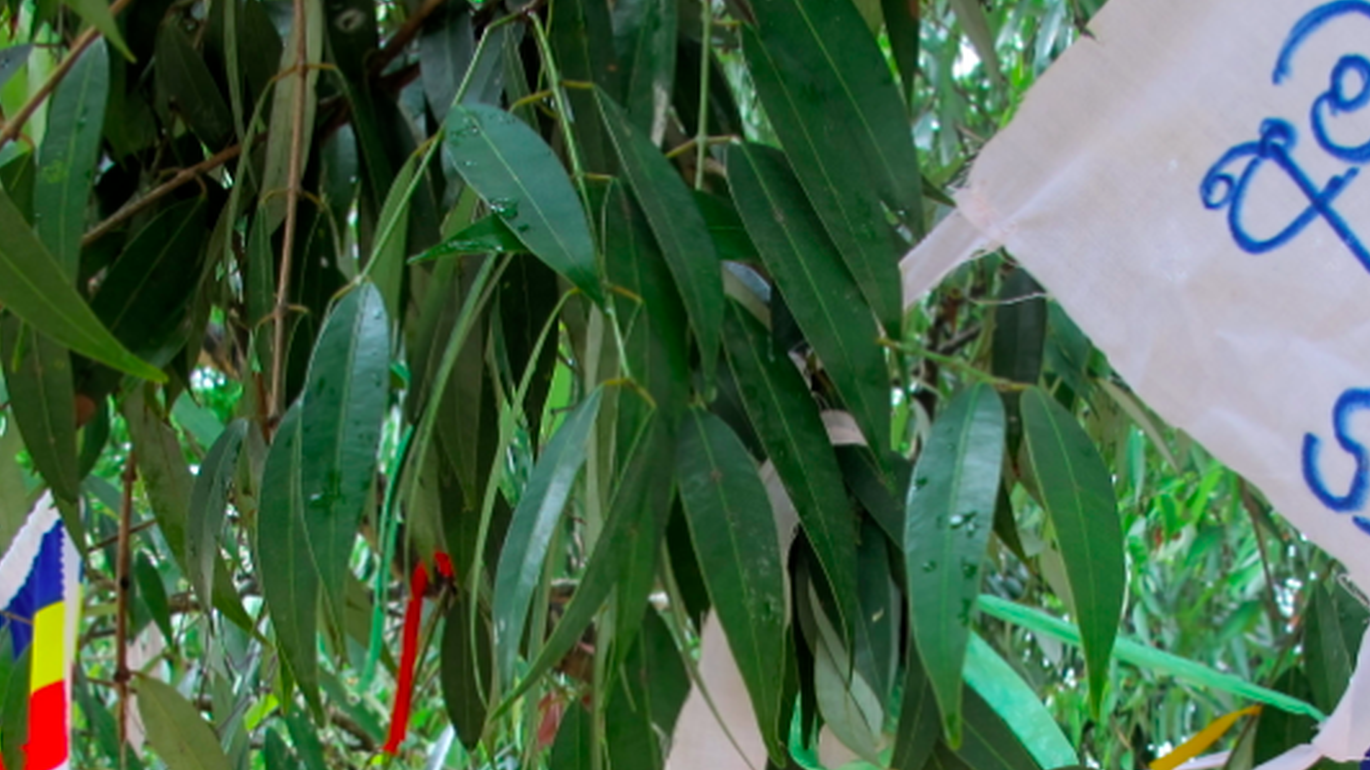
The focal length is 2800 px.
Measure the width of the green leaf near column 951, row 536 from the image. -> The real-world width of the green leaf near column 951, row 536 is close to 2.7 cm.
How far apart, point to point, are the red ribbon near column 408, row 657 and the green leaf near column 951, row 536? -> The real-world distance between the red ribbon near column 408, row 657 and the green leaf near column 951, row 536 is approximately 38.8 cm.
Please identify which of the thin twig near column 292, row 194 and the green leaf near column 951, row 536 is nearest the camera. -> Out of the thin twig near column 292, row 194 and the green leaf near column 951, row 536, closest to the camera is the green leaf.
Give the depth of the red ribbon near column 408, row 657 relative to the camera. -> The camera sees the red ribbon near column 408, row 657 at a depth of 124.8 cm.
